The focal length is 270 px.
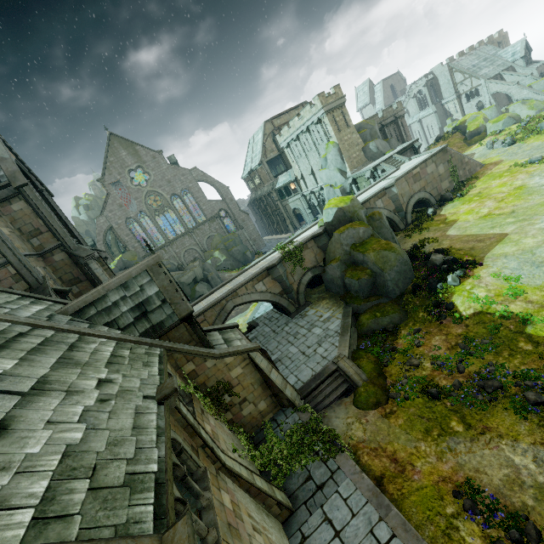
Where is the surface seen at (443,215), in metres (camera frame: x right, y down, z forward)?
(16.25, -5.36, 25.81)

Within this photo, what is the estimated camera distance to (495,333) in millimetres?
13320

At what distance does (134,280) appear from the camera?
44.1ft

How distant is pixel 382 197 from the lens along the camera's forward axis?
26.5m

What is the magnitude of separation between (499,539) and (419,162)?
2880 cm

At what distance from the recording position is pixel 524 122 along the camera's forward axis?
33.6 metres

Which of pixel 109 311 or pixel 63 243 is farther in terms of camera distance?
pixel 63 243

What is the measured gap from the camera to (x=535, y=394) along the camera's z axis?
33.6ft

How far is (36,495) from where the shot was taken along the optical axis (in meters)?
4.26

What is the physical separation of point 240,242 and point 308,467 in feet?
144

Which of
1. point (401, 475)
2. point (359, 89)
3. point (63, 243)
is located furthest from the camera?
point (359, 89)

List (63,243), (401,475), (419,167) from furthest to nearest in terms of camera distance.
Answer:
(419,167)
(63,243)
(401,475)

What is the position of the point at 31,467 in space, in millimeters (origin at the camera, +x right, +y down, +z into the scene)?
(-4142, 3379, 4691)

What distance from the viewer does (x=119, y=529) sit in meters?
4.14

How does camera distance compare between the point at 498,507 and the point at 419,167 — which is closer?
the point at 498,507

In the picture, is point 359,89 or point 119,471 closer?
point 119,471

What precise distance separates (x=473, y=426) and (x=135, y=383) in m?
12.5

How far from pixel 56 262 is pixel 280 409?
54.1 feet

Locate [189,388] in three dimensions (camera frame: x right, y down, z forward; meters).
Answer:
(-3.59, 5.07, 11.80)

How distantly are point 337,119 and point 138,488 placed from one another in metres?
41.3

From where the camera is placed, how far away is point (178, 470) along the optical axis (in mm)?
6621

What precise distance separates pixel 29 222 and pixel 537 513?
26108 mm

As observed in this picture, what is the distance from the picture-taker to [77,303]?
41.5ft
